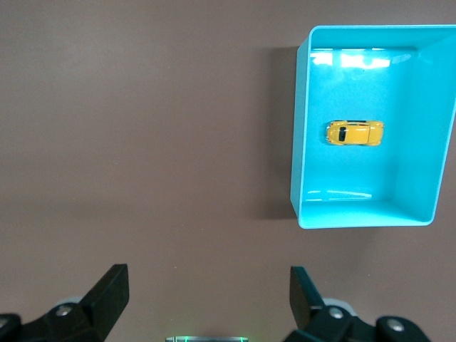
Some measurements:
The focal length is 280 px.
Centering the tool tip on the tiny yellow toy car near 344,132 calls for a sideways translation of 8.7 in right.
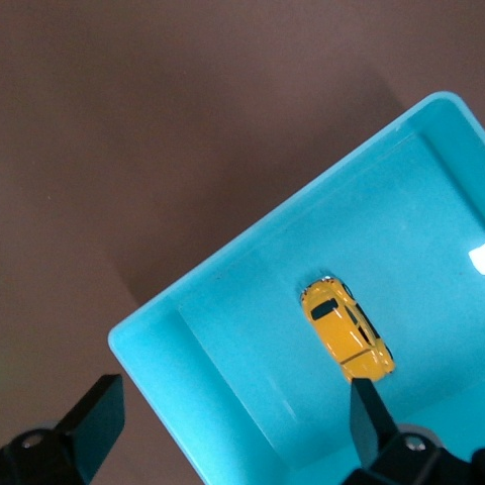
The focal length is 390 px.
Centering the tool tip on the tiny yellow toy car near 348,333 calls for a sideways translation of 3.3 in right.
